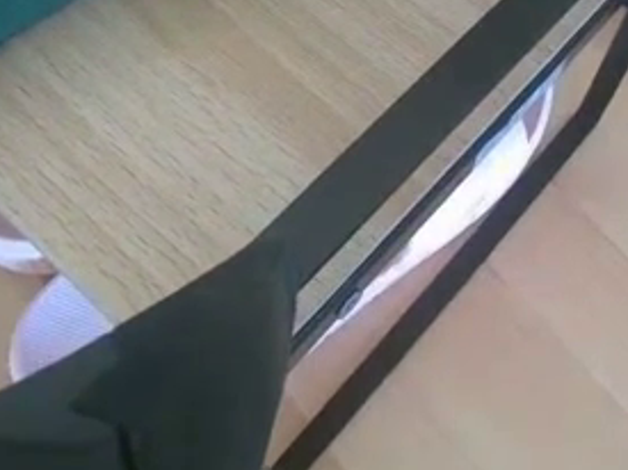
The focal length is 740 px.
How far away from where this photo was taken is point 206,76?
0.16 m

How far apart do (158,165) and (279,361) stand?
2.59 inches

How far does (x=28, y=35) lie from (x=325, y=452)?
0.18 m

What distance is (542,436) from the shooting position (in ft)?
0.91

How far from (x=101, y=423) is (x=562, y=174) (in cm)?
28.8

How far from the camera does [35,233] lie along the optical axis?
152mm

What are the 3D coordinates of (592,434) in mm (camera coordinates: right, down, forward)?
(105, 76, 277)

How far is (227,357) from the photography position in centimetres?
8.6

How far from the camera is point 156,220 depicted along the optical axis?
0.497 feet

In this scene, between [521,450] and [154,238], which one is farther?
[521,450]

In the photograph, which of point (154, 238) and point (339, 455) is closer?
point (154, 238)

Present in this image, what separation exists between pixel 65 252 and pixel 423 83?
0.250 feet

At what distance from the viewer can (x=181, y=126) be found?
159mm

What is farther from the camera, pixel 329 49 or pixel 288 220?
pixel 329 49

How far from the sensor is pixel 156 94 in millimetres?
162

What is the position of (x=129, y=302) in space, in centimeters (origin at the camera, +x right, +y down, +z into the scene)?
(-3.4, 1.2, 14.6)

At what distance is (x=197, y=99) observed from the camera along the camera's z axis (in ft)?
0.53

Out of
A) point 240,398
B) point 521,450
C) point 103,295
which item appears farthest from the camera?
point 521,450

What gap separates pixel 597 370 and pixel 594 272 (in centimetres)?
4.1

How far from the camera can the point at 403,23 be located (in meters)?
0.17

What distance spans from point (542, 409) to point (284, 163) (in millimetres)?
176

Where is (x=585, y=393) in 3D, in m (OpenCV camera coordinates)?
(0.105, 0.062, 0.283)

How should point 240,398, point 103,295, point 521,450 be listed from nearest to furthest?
point 240,398 < point 103,295 < point 521,450
